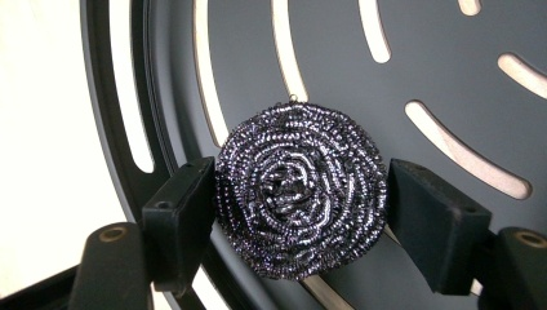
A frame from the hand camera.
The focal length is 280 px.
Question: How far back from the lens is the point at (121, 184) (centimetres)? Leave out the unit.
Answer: 12.0

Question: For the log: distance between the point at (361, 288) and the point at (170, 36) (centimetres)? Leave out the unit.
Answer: 14.5

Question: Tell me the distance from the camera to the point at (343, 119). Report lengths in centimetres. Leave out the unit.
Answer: 7.6

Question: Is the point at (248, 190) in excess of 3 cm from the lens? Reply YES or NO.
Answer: YES

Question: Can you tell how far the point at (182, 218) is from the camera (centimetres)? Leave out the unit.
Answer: 6.5

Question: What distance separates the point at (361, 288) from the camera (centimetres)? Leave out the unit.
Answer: 11.3

